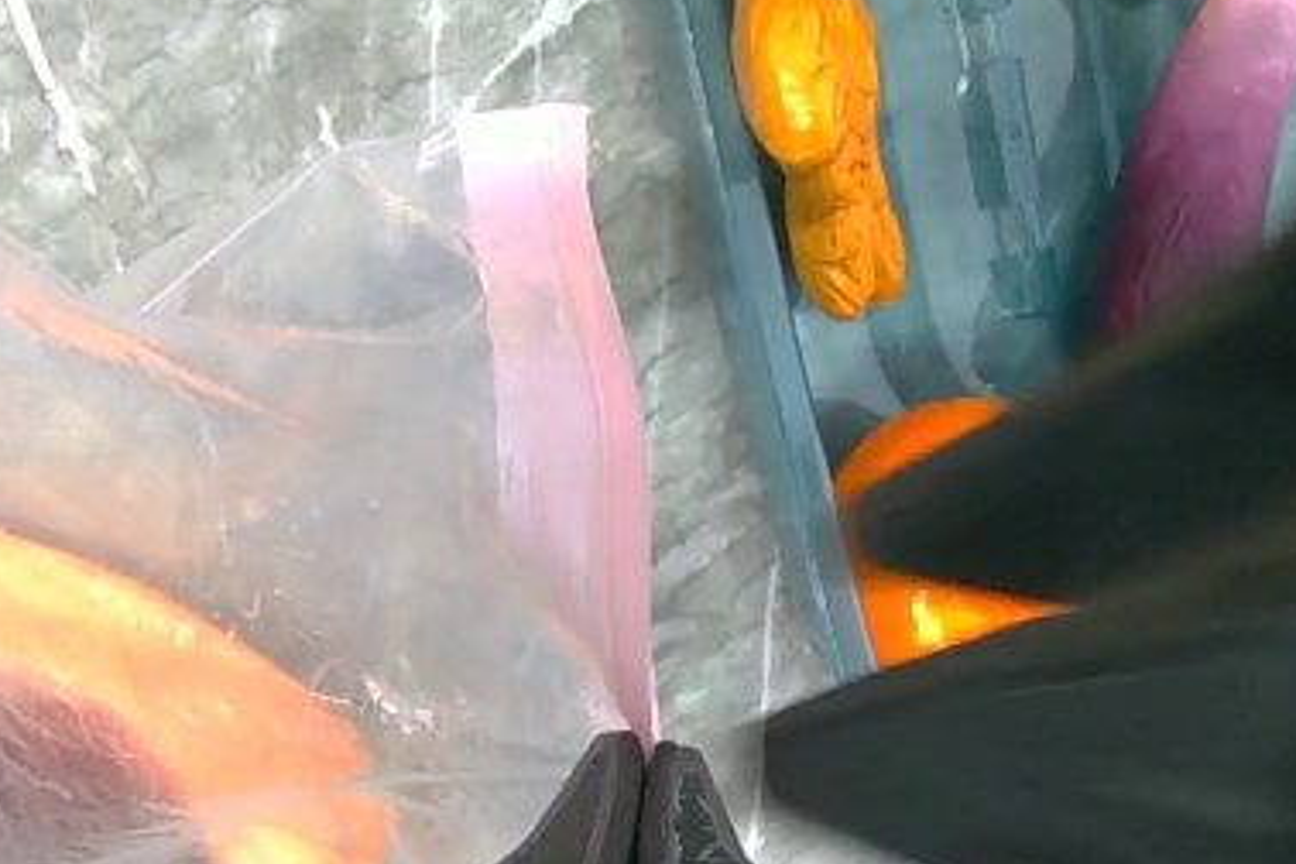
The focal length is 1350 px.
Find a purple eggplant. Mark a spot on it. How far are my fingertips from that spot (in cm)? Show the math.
Where the fingertips would meet: at (654, 772), depth ≈ 14.9 cm
Purple eggplant: at (1188, 217), depth ≈ 36.3 cm
Forward = object depth - fingertip depth = 36.3 - 14.9 = 21.4 cm
Right of the fingertips ≈ 13.6 cm
Down from the fingertips ≈ -12.5 cm
Straight-line distance = √(forward² + right² + down²) = √(21.4² + 13.6² + (-12.5)²) = 28.3 cm
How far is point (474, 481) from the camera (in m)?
0.333
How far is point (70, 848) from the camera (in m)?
0.254
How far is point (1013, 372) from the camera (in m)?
0.399
